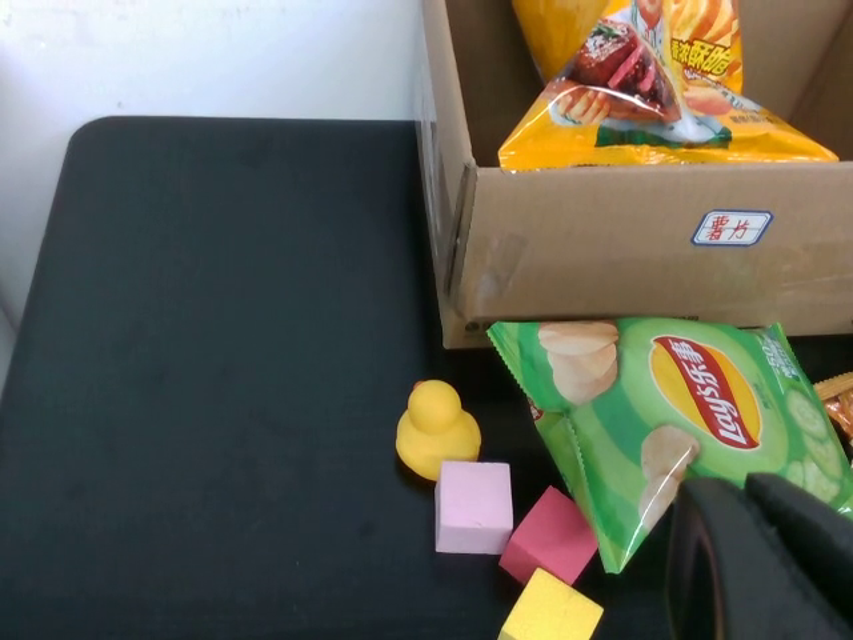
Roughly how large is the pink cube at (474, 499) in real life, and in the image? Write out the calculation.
Real span: about 4.5 cm
Endpoints: (474, 463), (474, 552)
Span in the image = 552 - 463 = 89 px
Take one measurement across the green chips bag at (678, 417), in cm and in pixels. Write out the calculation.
Real span: about 14.1 cm
Endpoints: (549, 449), (809, 385)
Span in the image = sqrt((809 - 549)^2 + (449 - 385)^2) = 268 px
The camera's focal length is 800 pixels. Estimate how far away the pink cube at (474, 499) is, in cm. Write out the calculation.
Depth = focal length * real span / span in the image = 800 * 4.5 / 89 = 40.4 cm
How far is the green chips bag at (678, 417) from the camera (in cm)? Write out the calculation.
Depth = focal length * real span / span in the image = 800 * 14.1 / 268 = 42.1 cm
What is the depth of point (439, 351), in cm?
50.1
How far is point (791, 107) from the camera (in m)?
0.637
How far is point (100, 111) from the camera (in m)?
0.609
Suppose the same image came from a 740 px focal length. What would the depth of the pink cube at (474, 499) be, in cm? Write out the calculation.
Depth = focal length * real span / span in the image = 740 * 4.5 / 89 = 37.4 cm
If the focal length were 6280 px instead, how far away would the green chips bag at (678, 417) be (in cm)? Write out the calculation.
Depth = focal length * real span / span in the image = 6280 * 14.1 / 268 = 330.4 cm
